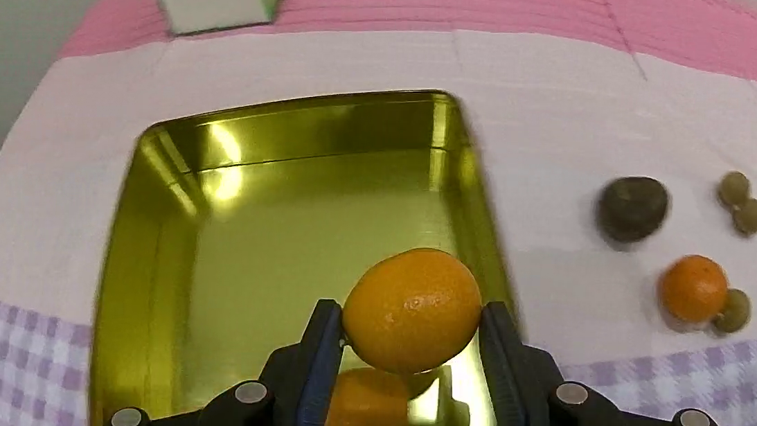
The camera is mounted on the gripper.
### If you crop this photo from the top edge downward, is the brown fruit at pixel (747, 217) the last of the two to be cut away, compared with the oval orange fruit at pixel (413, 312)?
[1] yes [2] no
2

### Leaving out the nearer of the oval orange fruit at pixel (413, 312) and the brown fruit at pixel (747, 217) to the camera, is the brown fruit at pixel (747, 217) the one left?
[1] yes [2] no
1

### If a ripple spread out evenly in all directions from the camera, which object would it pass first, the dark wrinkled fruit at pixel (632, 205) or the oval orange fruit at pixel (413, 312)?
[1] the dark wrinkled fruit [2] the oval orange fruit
2

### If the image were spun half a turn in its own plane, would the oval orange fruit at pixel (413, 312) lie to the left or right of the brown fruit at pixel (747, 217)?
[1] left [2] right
2

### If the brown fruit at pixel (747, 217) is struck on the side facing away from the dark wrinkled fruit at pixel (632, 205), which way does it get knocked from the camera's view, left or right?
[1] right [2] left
2

